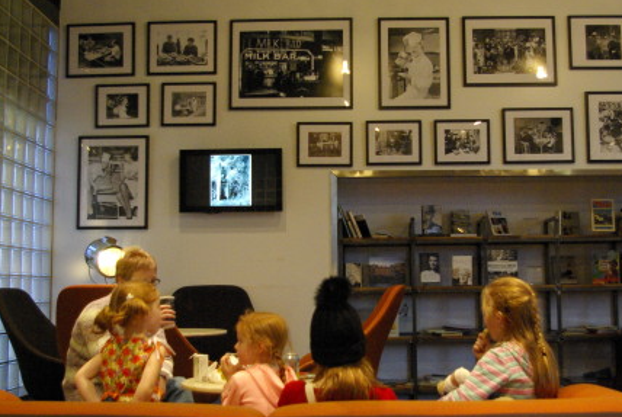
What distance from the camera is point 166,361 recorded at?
3030 millimetres

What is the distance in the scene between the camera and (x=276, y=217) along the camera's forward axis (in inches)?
234

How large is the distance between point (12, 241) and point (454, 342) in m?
3.59

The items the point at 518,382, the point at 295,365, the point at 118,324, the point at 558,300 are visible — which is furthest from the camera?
the point at 558,300

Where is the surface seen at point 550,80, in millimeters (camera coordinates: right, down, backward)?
(2035, -1088, -5905)

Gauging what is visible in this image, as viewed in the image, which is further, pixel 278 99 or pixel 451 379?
pixel 278 99

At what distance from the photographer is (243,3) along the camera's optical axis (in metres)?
6.15

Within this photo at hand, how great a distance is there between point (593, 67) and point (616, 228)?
1396 millimetres

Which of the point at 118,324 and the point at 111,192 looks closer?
the point at 118,324

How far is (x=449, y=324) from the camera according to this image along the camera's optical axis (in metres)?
6.20

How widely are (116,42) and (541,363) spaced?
197 inches

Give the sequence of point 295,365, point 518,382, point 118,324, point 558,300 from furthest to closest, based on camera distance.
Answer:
point 558,300 > point 295,365 > point 118,324 > point 518,382

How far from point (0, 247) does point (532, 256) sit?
14.1 feet

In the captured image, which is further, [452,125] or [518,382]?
[452,125]

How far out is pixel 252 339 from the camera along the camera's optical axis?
2560 mm

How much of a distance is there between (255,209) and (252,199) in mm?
88

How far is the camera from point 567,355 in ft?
19.9

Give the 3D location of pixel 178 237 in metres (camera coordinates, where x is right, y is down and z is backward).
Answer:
(-1.10, 0.24, -5.97)

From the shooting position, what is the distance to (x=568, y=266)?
608cm

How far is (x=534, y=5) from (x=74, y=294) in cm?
440

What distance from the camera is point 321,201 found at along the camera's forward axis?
5905 millimetres

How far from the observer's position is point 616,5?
5.94 metres

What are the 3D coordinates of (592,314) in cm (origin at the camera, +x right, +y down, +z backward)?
(249, 94, -613)
